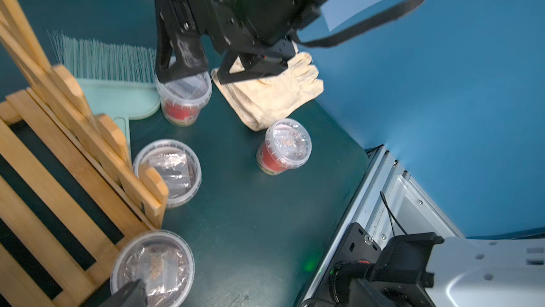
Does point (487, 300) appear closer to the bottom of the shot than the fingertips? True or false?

True.

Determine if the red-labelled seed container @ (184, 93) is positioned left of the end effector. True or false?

true

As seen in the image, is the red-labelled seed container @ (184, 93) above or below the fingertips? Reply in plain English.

In the image, the red-labelled seed container @ (184, 93) is above the fingertips.

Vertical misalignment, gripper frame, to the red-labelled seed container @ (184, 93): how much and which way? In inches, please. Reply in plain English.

The gripper's vertical error to the red-labelled seed container @ (184, 93), expressed in its own frame, is 1.6 inches up.

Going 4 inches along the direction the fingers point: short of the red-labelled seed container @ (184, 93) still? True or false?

true

